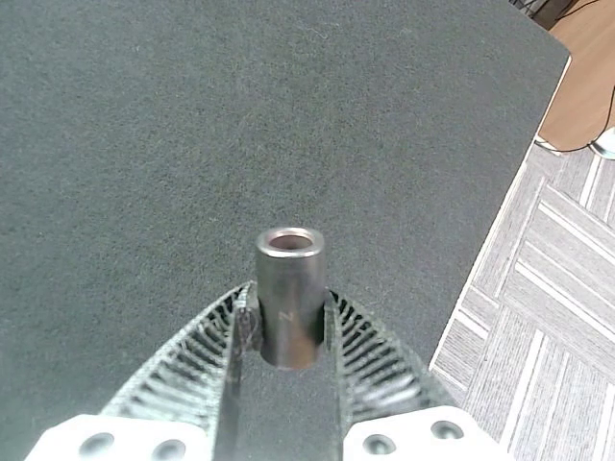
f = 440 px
### What distance is pixel (198,54) from the camera at, in centimetres? Tell me briefly.
Around 25.7 centimeters.

### Looking from the camera, how much further away is pixel (533,103) than the sleeve near (289,257), in centimetres? Tell me briefly.
Looks like 19.5 centimeters.

### Which of these two is further from the camera: pixel (582,249), pixel (269,259)? Tell me briefly.
Pixel (582,249) lies farther out.

### What's the depth to pixel (245,89), in centimetres? Tell me briefly.
It's 25.8 centimeters away.

